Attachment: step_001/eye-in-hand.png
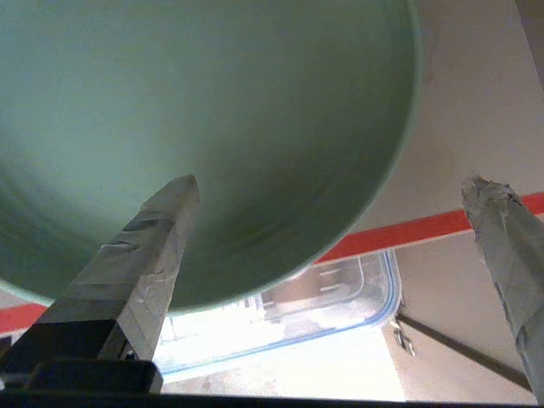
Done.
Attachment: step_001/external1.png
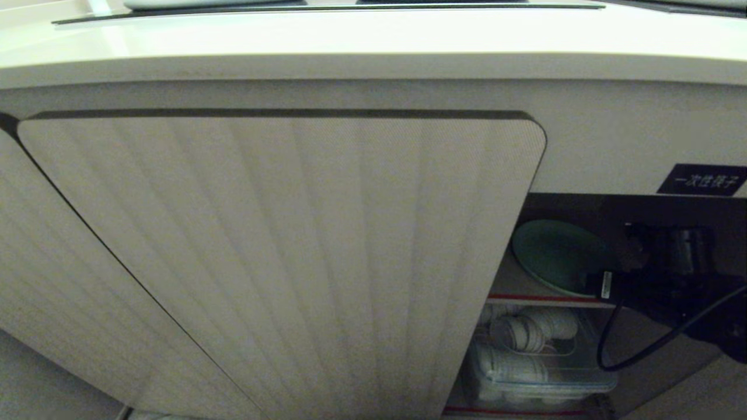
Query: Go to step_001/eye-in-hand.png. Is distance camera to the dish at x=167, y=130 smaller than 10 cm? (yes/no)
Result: no
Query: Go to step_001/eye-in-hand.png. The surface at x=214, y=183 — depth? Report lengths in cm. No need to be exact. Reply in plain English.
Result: I'd say 16 cm.
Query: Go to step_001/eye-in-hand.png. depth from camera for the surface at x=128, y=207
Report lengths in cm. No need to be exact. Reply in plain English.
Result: I'd estimate 16 cm.
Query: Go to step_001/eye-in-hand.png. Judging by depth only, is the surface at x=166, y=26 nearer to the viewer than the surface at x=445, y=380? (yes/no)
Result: yes
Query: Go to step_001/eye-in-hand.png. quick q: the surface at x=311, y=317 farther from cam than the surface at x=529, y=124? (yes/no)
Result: yes
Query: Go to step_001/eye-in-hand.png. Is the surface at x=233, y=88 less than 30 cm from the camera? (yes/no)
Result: yes
